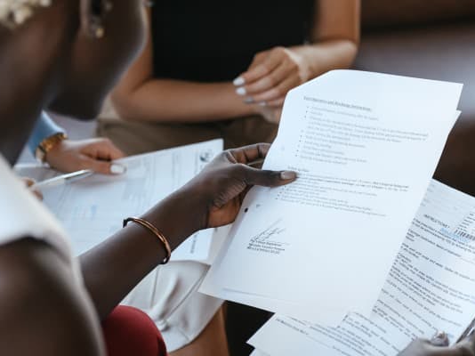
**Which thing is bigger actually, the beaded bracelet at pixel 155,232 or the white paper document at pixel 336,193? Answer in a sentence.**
The white paper document is the bigger object.

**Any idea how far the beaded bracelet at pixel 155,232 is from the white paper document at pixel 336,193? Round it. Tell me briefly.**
About 0.2m, straight-line.

